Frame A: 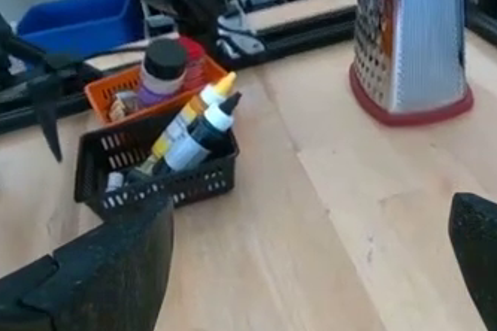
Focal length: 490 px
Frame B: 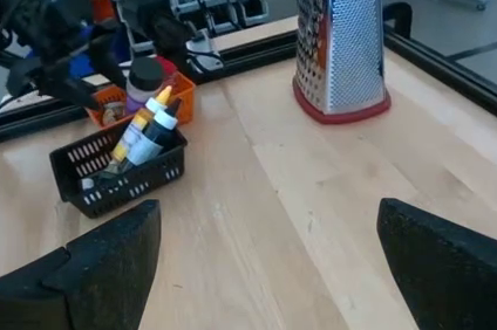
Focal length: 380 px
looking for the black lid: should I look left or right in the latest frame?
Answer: Left
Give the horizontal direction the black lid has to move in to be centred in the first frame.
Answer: Right
